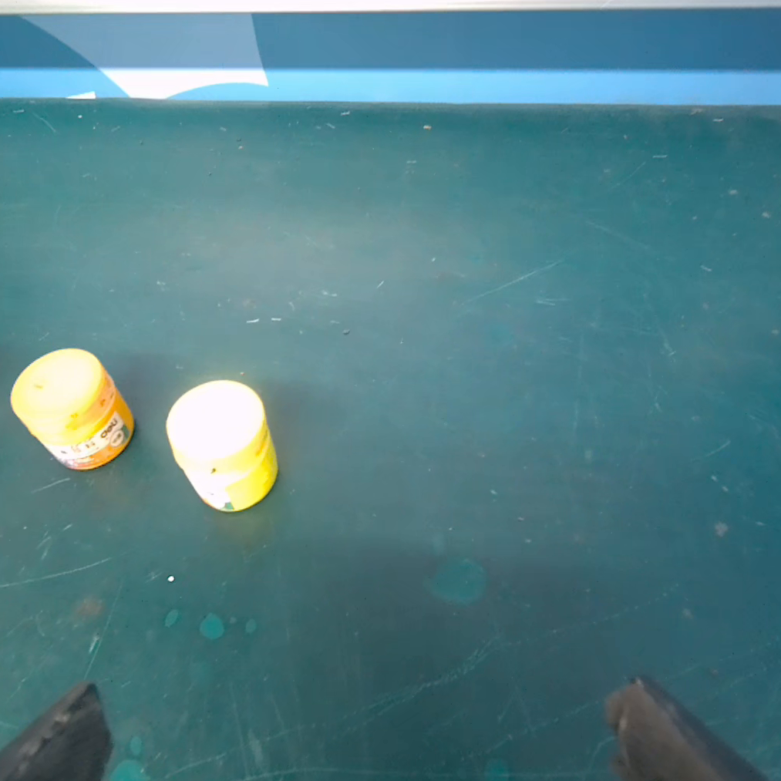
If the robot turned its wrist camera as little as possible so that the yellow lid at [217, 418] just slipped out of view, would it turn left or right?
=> right
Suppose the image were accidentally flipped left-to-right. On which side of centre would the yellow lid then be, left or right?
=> right
